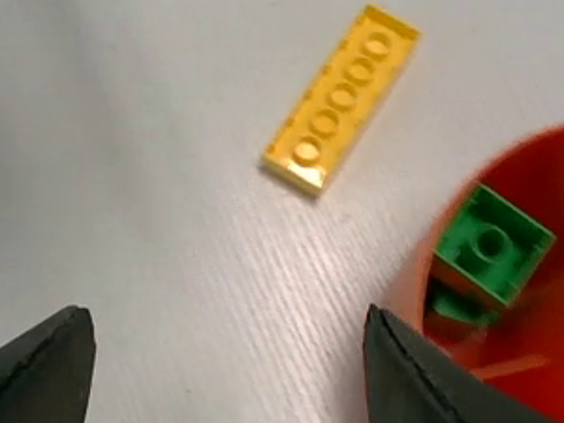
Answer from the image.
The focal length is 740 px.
Am I right that the yellow lego at 346,91 is wider than 56 mm? Reply YES or NO. -> NO
ok so the yellow lego at 346,91 and the green lego at 489,252, which one is further away from the camera in this shot -> The yellow lego
